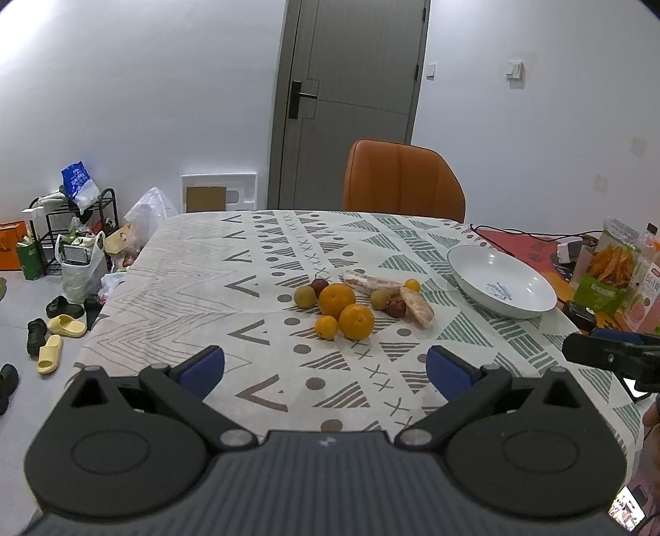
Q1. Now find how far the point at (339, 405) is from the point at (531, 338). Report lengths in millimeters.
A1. 293 mm

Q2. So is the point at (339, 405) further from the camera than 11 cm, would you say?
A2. yes

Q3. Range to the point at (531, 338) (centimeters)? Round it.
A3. 35 cm

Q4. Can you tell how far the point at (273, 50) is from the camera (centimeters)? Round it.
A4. 131 cm

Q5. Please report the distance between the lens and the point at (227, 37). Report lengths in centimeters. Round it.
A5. 121 cm

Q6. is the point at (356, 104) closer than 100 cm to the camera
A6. no

